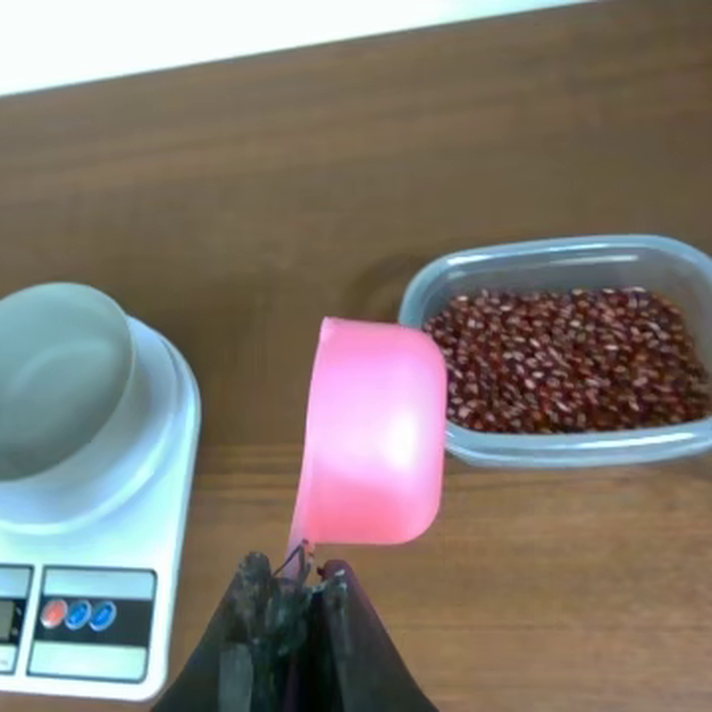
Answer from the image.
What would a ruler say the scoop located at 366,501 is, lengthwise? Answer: about 3.8 cm
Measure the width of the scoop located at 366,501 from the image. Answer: about 2.3 cm
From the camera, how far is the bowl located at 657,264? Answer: about 33.0 cm
